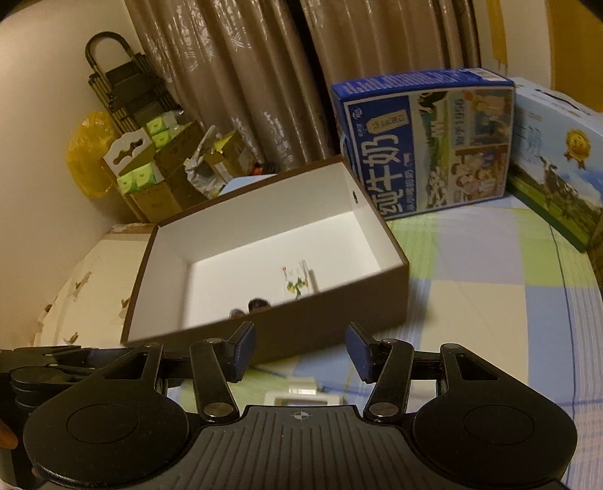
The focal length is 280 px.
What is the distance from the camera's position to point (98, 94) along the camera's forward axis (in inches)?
45.25

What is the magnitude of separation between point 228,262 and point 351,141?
0.30 m

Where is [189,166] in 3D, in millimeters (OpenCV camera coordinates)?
(-472, -398, 1084)

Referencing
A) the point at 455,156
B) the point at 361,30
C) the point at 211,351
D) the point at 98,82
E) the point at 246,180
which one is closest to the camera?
the point at 211,351

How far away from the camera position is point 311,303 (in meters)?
0.27

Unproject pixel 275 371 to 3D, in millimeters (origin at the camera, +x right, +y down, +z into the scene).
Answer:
(-33, 141, 341)

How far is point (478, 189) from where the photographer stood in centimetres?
40.6

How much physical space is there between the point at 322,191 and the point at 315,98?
1.09m

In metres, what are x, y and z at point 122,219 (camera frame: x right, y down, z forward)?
(-1.152, -0.263, 1.543)

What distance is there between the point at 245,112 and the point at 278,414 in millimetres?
1784

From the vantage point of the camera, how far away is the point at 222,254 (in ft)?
1.71

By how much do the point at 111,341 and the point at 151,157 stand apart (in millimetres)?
941

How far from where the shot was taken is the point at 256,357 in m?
0.33

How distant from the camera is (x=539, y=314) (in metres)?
0.27

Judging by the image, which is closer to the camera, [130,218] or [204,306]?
[204,306]

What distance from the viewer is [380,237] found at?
338 millimetres

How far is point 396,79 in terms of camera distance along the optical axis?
0.32 meters

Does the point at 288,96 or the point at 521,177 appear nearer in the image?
the point at 521,177

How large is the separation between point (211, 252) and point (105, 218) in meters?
1.43

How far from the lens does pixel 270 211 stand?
47.3 cm

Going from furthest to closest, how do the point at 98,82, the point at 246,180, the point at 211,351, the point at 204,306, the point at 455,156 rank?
the point at 98,82
the point at 246,180
the point at 204,306
the point at 455,156
the point at 211,351

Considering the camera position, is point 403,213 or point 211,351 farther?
point 403,213

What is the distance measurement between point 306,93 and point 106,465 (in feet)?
4.97
